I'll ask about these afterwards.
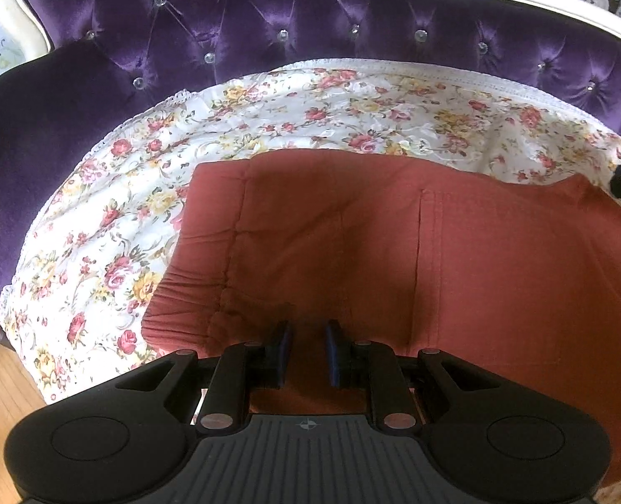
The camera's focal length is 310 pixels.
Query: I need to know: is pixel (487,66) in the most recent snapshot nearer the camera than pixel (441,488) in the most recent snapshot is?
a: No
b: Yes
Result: a
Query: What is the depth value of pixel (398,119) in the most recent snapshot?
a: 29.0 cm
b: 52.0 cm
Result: a
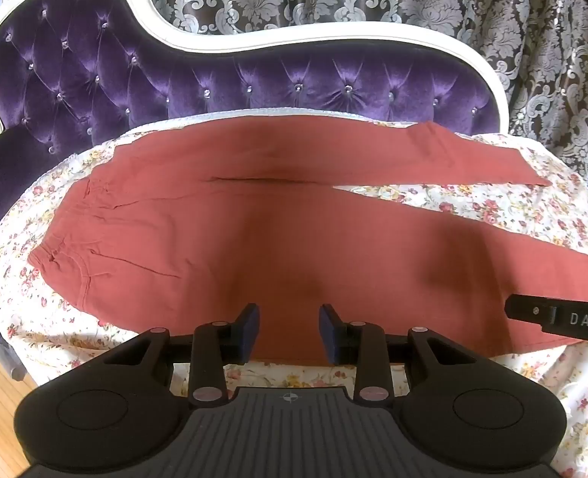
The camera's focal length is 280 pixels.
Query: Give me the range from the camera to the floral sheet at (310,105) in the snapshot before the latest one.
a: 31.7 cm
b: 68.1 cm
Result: a
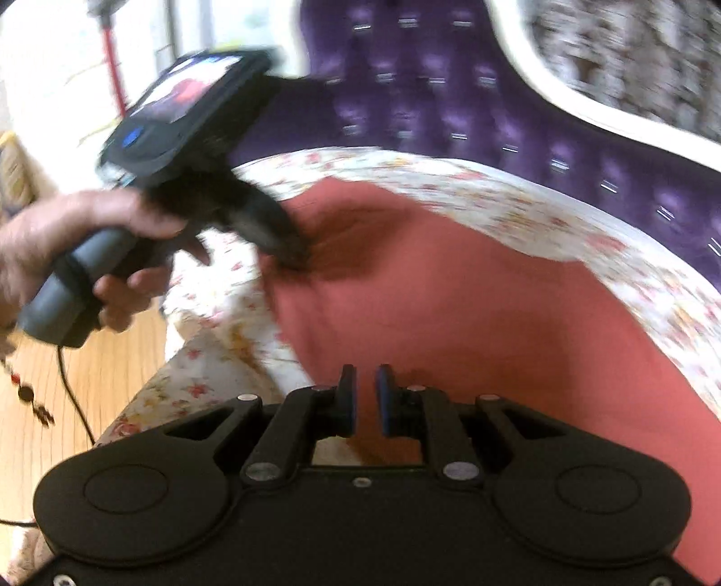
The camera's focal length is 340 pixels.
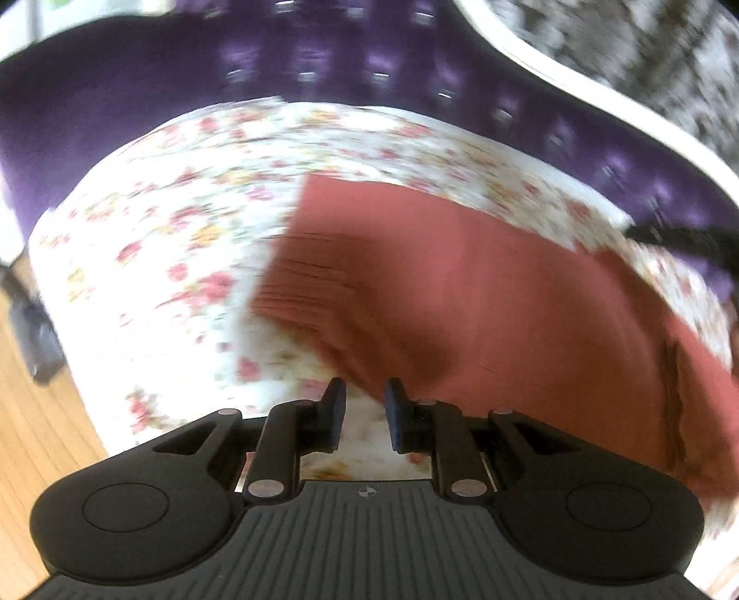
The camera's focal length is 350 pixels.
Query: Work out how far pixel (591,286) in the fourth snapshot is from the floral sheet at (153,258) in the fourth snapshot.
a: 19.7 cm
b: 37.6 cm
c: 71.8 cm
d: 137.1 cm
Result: b
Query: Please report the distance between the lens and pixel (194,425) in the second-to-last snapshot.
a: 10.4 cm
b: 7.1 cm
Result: b
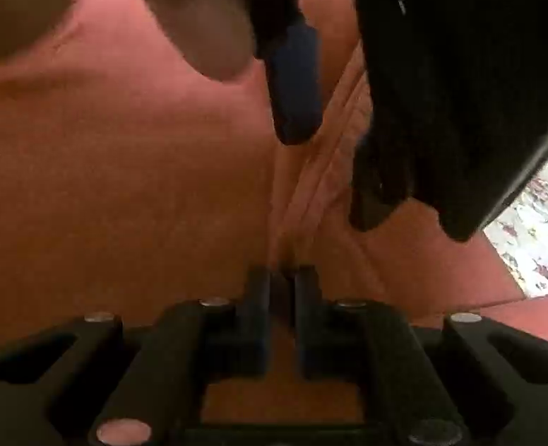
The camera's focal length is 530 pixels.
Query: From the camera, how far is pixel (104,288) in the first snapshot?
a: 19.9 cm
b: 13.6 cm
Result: a
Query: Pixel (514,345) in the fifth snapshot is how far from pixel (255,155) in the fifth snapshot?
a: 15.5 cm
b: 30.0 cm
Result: a
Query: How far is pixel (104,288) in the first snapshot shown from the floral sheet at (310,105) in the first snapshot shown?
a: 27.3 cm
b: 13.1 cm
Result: a
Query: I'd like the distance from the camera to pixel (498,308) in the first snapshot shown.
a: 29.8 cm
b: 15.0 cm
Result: b
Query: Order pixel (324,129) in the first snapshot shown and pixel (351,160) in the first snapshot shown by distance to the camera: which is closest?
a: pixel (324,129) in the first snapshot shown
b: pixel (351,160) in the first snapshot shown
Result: b
